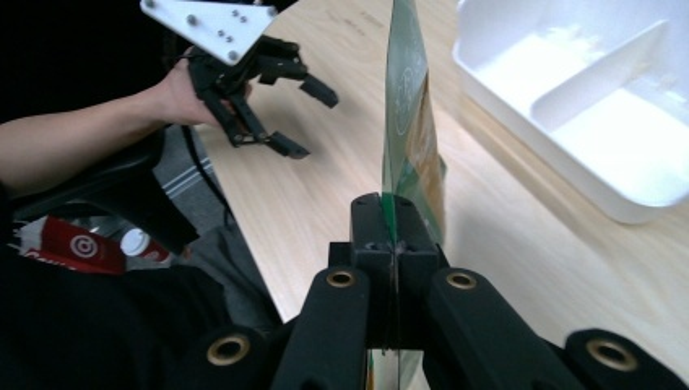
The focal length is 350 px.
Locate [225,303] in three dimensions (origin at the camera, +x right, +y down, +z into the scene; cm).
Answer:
(-14.2, 12.9, 42.0)

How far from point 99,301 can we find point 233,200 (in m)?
0.170

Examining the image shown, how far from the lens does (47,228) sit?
1.068 m

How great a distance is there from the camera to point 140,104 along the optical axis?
379 millimetres

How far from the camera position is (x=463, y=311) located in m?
0.060

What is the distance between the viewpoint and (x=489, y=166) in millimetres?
333

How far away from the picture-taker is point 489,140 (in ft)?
1.135

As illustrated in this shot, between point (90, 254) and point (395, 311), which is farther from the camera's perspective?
point (90, 254)

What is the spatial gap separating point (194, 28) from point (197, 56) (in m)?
0.049

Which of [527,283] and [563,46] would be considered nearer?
[527,283]

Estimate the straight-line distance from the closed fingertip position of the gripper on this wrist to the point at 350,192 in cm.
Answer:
25.5

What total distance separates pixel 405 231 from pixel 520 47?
38.6 centimetres

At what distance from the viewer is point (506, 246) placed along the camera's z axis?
0.972 ft

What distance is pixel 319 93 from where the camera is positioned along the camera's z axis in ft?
1.200

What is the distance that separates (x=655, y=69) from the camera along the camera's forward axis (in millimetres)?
311

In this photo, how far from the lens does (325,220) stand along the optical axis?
36.1 centimetres

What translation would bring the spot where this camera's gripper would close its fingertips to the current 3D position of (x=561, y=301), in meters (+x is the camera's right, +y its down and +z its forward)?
(0.156, 0.074, 0.154)

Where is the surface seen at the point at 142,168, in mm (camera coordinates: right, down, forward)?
(-249, -33, 433)

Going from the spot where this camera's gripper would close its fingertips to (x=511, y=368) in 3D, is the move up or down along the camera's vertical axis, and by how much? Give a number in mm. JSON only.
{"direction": "down", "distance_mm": 17}

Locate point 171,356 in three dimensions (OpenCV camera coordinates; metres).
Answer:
(-0.174, 0.163, 0.353)

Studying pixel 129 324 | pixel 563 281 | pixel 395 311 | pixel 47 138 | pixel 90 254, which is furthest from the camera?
pixel 90 254

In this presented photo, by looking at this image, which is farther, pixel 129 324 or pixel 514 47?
pixel 514 47

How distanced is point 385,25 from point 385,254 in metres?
0.463

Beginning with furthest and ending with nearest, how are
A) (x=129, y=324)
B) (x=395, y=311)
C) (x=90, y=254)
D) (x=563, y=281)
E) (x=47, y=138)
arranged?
(x=90, y=254), (x=47, y=138), (x=129, y=324), (x=563, y=281), (x=395, y=311)

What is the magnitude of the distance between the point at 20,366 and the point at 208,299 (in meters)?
0.175

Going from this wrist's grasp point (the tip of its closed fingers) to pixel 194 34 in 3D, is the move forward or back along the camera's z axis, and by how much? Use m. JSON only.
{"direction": "forward", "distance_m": 0.147}

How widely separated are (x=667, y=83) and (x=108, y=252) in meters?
1.457
